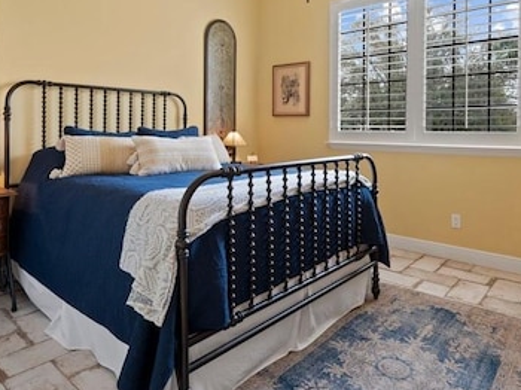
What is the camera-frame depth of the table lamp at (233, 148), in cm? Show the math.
Edges: (226, 134), (238, 161)
True size across the view ≈ 30.9 cm
Size in pixels = √((238 - 226)² + (161 - 134)²) = 30 px
Focal length ≈ 400 px
Distance from the camera = focal length · true size / size in pixels = 400 · 30.9 / 30 = 412.0 cm
